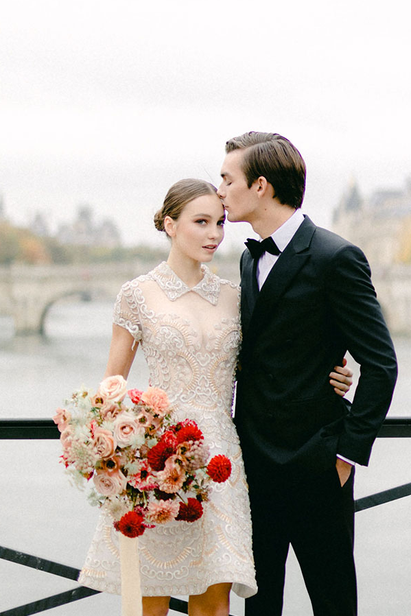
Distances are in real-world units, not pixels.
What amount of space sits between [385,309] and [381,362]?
40.6 meters

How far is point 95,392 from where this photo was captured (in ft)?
6.75

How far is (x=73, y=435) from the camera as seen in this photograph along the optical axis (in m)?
2.02

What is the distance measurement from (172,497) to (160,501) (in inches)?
1.0

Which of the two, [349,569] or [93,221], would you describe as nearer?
[349,569]

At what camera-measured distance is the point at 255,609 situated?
7.39ft

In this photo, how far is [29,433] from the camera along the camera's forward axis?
248 cm

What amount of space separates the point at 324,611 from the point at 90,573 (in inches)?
22.0

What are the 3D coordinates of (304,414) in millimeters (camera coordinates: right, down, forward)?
(225, 244, 2154)

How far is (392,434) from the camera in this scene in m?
2.40

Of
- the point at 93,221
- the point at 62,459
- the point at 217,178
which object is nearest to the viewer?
the point at 62,459

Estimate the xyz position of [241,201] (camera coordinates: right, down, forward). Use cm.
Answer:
(8, -25, 219)

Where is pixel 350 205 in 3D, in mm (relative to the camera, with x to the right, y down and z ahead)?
(6657, -4711, 43590)

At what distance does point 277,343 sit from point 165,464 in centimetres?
38

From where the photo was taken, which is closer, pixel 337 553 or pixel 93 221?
pixel 337 553

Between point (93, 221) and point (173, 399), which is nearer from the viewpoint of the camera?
point (173, 399)

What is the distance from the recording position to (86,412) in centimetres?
204

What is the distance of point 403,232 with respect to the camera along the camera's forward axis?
4409 centimetres

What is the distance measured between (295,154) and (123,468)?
81cm

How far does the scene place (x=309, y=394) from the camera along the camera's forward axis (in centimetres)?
216

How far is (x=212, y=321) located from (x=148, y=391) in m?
0.27

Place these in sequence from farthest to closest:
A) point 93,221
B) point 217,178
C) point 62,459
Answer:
point 93,221 > point 217,178 > point 62,459

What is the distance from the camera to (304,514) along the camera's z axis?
2.19 metres
